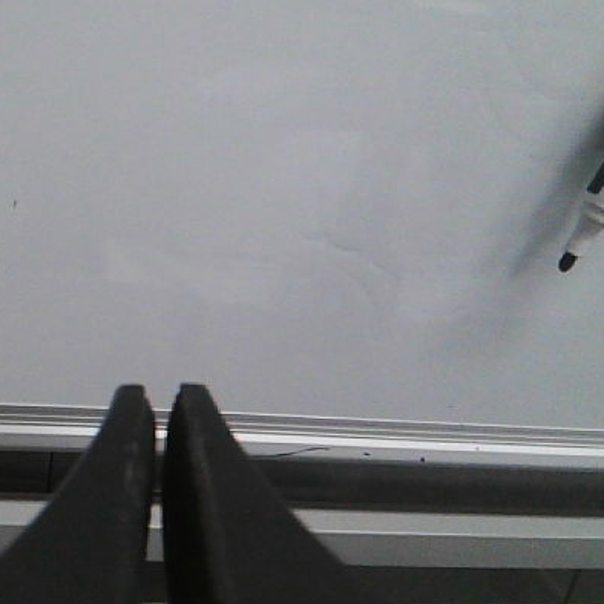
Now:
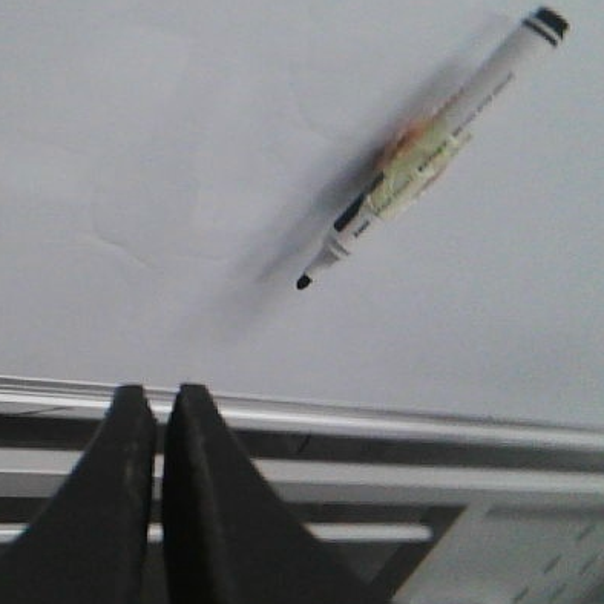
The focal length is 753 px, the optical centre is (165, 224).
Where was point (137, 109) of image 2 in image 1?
[351, 97]
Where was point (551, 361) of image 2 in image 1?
out of view
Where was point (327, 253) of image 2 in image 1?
[587, 222]
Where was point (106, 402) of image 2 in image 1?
[365, 439]
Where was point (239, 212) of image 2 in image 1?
[477, 195]
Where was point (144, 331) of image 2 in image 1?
[395, 348]
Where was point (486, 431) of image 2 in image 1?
out of view
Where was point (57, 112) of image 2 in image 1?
[274, 112]
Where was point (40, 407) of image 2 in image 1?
[296, 447]
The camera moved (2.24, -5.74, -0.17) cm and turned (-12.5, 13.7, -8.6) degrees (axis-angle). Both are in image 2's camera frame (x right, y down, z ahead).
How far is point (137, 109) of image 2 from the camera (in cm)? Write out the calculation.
Match in image 1: (351, 97)
Lens distortion: small
Corrected for the turn = (351, 97) rotated by (12.5, -13.7, 8.6) degrees = (202, -57)
Disparity in y = -57 - 109 = -166 px
Pixels from centre = -57 - 224 = -281 px
Depth = (focal length × move down - pixels from centre × move ahead) / disparity = (753 × (-5.74) - (-281) × (-0.17)) / (-166) = (-4322.22 - 47.77) / (-166) = -4369.99 / (-166) = 26.3 cm
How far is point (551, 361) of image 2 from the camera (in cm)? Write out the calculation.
Match in image 1: out of view, so can't triangulate
Depth by eye ≈ 40.3 cm
